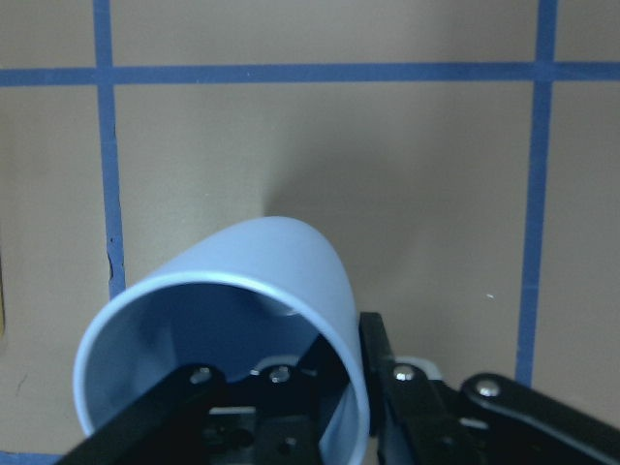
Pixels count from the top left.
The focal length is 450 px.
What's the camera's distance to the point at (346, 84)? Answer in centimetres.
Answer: The range from the camera to the point at (346, 84) is 25.3 cm.
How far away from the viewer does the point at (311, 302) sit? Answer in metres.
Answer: The point at (311, 302) lies at roughly 0.123 m from the camera.
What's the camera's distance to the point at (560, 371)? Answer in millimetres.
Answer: The distance between the lens and the point at (560, 371) is 270 mm.
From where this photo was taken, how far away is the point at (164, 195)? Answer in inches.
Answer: The distance between the lens and the point at (164, 195) is 10.6 in.
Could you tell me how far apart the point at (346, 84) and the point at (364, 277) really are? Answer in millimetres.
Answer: The vector from the point at (346, 84) to the point at (364, 277) has a length of 111 mm.
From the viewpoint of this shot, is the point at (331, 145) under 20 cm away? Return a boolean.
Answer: false
